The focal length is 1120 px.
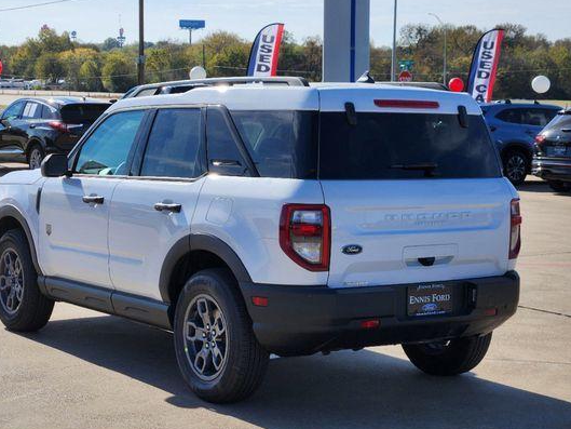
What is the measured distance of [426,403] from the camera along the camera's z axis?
22.1ft

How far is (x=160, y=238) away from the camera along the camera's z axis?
6.92 meters

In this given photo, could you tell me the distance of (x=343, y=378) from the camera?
7326 mm

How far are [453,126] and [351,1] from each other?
4840mm

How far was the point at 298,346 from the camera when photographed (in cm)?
615

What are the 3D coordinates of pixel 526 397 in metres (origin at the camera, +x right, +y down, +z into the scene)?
(1.48, 1.12, 6.88)

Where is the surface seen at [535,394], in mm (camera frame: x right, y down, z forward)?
(1546, 1113, 6928)

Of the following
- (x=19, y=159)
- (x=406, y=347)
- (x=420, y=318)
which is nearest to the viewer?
(x=420, y=318)

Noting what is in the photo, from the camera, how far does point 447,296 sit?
644cm

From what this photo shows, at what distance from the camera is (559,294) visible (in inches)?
414

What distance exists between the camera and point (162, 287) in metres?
6.92

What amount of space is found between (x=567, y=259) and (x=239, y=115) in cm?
721

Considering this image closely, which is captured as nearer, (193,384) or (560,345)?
(193,384)

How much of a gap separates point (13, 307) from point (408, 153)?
3685mm

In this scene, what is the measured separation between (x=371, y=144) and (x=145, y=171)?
5.62 ft

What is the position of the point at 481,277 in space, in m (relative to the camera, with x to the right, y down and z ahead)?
(1.16, 0.37, 6.64)

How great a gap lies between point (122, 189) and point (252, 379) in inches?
68.4

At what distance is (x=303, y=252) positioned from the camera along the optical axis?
19.6 ft

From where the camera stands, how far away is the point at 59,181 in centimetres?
817

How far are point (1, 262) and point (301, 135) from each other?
3.58 m

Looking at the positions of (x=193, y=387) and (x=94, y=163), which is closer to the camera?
(x=193, y=387)

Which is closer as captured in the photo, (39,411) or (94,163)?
(39,411)

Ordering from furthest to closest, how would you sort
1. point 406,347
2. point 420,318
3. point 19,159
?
point 19,159, point 406,347, point 420,318
